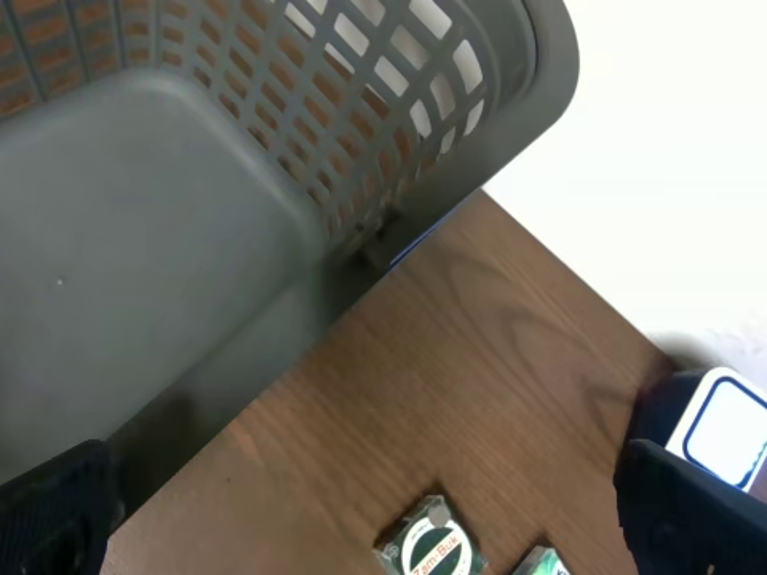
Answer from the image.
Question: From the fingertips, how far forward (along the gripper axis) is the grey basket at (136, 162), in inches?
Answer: ~12.5 inches

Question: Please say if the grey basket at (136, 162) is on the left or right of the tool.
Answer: left

